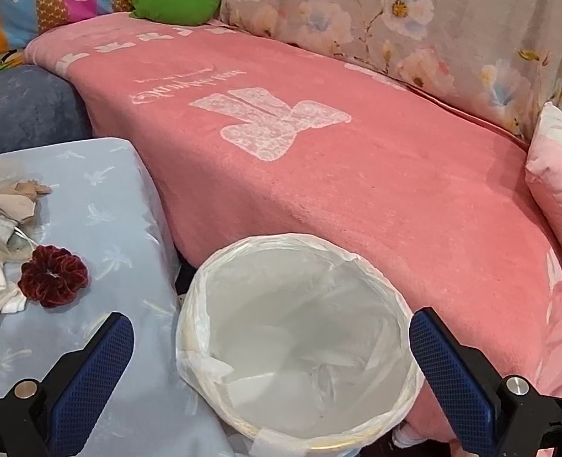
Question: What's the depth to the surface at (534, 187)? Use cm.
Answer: 49.5cm

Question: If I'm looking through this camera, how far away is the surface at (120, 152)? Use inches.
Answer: 20.0in

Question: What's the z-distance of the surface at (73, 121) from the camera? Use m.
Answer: 0.737m

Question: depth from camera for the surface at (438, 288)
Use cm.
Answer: 36.8cm

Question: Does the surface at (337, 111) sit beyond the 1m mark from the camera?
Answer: No

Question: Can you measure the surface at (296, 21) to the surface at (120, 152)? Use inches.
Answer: 31.0in

